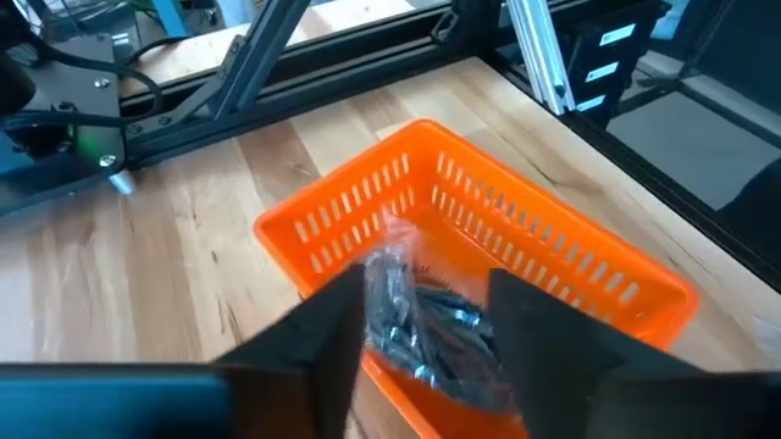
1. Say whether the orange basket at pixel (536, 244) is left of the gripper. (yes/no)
no
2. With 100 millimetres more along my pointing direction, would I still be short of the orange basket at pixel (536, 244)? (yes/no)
no
